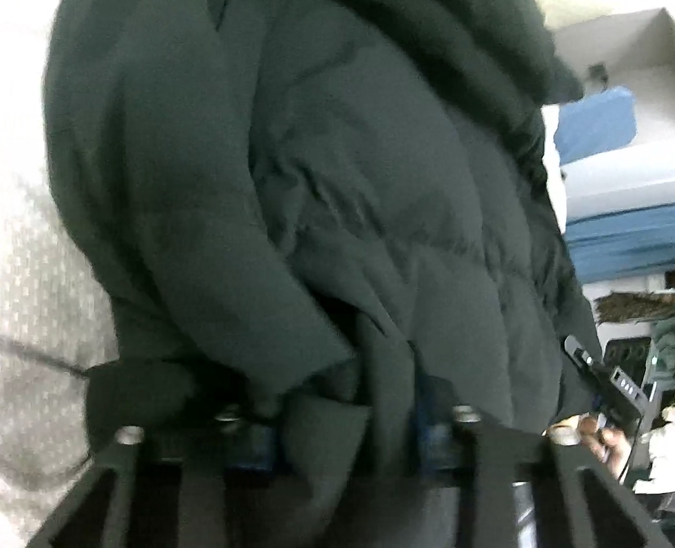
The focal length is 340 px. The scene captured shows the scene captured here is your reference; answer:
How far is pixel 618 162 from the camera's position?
1050mm

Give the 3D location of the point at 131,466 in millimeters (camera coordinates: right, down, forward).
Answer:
(-49, 46, 59)

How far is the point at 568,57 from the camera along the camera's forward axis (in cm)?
99.0

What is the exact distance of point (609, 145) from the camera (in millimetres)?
947

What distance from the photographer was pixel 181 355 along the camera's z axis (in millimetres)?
93

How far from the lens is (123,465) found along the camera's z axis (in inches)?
2.31

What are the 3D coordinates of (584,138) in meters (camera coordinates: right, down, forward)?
(0.933, -0.505, 0.950)

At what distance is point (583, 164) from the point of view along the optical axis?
114.0cm

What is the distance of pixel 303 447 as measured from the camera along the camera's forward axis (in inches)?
3.01

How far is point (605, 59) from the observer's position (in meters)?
0.900

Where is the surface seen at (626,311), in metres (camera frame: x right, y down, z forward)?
(1.155, 0.170, 0.981)

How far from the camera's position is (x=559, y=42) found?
925 mm
